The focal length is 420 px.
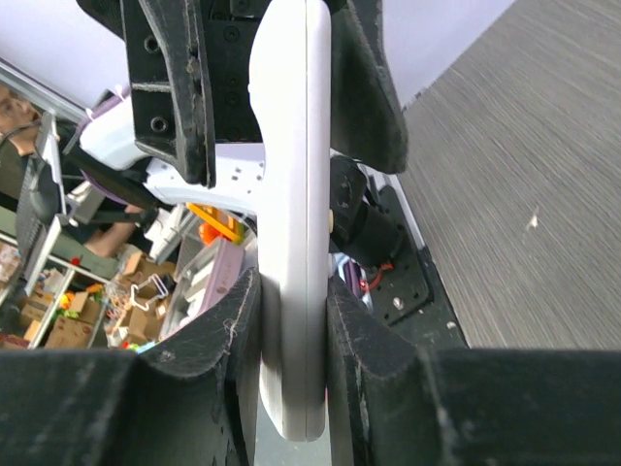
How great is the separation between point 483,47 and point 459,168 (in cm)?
19.5

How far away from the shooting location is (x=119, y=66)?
0.641m

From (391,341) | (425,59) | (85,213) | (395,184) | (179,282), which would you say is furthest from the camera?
(179,282)

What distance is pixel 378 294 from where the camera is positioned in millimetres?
467

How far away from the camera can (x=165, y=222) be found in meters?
1.334

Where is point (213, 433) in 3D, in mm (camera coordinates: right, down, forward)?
(-14, 30, 62)

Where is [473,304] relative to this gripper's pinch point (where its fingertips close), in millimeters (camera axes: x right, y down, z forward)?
(150, 46, 225)

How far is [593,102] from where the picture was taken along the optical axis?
1.242ft

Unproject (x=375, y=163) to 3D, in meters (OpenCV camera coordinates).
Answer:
(0.022, -0.024, 0.144)

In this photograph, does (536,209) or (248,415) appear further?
(536,209)

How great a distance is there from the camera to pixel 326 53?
111 mm

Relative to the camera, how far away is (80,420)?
3.1cm

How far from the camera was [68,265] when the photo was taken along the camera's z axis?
150.85 inches

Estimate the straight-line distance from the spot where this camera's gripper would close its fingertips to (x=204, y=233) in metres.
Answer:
0.771

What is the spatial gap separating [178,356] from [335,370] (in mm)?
43

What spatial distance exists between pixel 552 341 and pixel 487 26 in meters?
0.455

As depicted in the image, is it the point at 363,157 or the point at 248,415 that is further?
the point at 363,157

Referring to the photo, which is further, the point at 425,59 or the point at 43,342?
the point at 43,342

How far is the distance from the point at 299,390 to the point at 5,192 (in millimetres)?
4726

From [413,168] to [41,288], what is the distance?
12.905ft

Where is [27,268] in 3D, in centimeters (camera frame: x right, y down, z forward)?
(-56.7, 7.1, 82.4)

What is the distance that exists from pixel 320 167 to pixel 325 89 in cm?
2.0

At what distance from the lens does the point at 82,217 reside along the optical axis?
80.3 centimetres

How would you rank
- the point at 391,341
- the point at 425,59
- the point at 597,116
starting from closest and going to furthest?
the point at 391,341
the point at 597,116
the point at 425,59

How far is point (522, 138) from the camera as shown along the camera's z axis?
42.3 cm

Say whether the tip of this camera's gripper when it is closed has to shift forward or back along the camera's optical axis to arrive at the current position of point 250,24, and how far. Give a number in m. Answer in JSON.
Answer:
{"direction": "forward", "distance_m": 0.026}

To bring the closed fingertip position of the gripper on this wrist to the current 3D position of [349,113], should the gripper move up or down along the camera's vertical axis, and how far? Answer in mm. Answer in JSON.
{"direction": "up", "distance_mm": 62}
